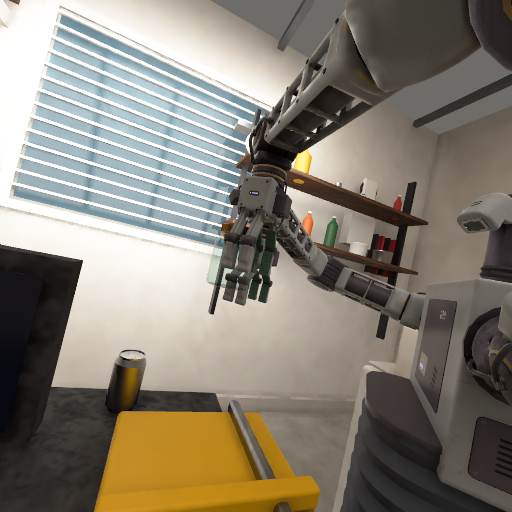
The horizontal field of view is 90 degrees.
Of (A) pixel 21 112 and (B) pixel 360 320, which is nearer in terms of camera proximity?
(A) pixel 21 112

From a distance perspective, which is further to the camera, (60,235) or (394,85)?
(60,235)

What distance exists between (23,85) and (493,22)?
2.488 metres

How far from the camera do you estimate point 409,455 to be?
393 mm

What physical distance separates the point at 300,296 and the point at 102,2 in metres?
2.755

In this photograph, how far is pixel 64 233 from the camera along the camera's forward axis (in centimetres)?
180.6

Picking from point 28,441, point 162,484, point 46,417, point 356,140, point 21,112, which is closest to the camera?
point 162,484

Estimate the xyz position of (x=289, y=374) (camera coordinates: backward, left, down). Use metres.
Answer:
(-2.492, -0.325, 1.151)

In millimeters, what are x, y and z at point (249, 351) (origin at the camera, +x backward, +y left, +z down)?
(-2335, 59, 869)

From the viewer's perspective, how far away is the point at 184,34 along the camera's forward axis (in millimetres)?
2021

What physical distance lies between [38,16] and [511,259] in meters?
2.776

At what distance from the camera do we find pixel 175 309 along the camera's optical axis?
6.863 feet

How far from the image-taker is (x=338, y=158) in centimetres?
257.6

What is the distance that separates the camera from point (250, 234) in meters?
0.403

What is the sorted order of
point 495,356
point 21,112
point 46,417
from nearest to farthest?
1. point 495,356
2. point 46,417
3. point 21,112

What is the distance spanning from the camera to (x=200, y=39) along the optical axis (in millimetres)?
2065

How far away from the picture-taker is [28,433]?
41.0cm

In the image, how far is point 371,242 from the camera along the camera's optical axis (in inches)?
104.63

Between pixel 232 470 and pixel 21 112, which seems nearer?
pixel 232 470

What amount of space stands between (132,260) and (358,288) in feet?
5.629

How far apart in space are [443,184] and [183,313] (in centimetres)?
306.9

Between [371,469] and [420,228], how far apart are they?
317.0 centimetres

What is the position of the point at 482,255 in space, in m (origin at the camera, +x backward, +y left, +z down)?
(-2.367, -2.090, -0.005)
